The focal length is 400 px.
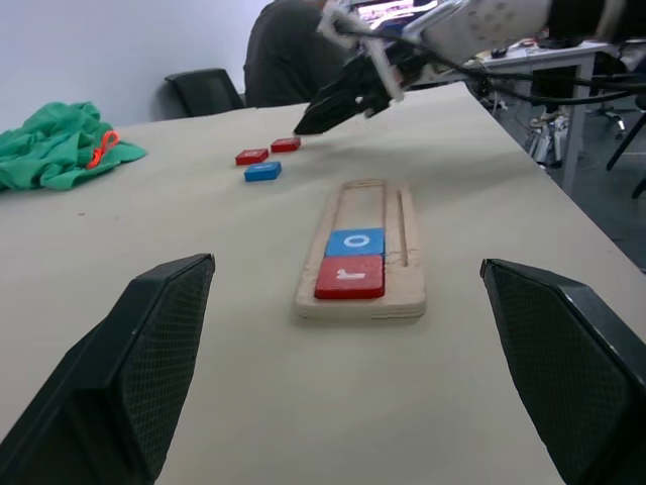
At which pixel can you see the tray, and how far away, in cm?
[404,281], 18.3 cm

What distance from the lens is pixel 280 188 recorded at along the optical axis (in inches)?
13.18

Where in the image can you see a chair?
(207, 91)

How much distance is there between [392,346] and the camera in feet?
0.52

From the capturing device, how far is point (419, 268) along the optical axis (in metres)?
0.19

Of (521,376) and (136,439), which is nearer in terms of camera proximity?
(136,439)

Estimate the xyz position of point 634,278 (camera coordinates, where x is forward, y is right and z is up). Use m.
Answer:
(0.175, 0.139, -0.015)

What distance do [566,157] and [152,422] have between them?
4.834ft

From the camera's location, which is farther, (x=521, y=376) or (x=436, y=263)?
(x=436, y=263)

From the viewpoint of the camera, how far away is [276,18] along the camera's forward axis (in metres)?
0.93

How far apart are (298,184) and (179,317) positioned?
26.6 centimetres

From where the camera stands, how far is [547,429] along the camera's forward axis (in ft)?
0.24

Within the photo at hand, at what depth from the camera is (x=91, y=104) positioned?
52.6cm

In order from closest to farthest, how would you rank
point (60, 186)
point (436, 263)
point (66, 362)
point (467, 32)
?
point (66, 362), point (436, 263), point (467, 32), point (60, 186)

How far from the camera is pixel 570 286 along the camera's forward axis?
0.07 m

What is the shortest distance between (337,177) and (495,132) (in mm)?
166

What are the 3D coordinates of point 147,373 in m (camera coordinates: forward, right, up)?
(0.064, -0.028, -0.021)

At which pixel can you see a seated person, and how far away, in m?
(294,56), 0.945 m

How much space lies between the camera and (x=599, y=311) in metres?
0.07

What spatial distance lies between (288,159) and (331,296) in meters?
0.25
